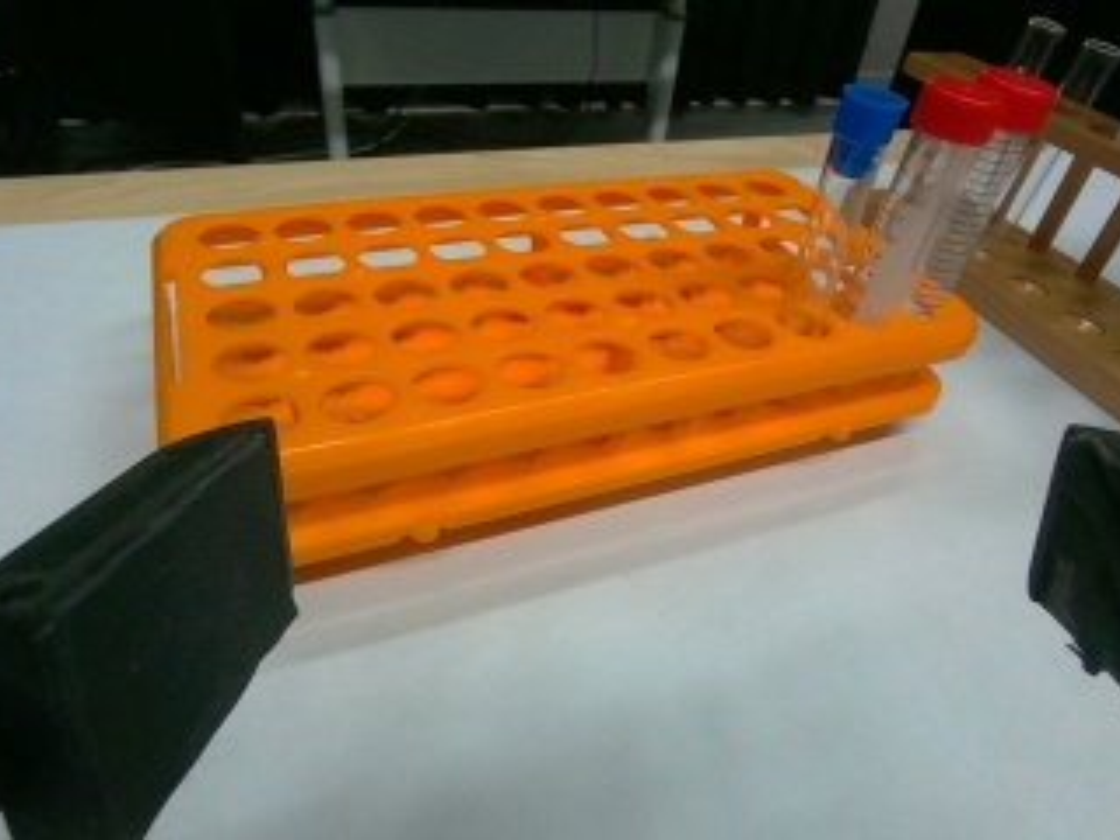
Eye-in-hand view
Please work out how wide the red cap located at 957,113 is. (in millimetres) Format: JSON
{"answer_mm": 20}
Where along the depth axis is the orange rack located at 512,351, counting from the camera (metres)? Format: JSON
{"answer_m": 0.207}
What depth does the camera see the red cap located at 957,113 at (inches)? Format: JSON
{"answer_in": 7.5}
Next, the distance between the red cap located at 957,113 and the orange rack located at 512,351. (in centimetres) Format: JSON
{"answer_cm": 12.9}
